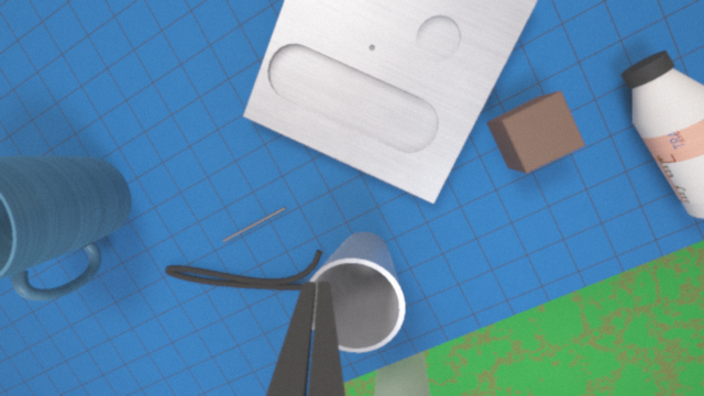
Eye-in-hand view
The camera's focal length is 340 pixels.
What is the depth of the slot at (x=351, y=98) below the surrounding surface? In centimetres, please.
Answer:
0.7 centimeters.
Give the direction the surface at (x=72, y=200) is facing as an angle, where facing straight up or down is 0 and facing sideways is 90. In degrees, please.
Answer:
88°.
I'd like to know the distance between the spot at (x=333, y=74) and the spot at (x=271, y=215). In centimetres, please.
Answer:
15.1 centimeters.
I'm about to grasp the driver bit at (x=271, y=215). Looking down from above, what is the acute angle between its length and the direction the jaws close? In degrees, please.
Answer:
29°.
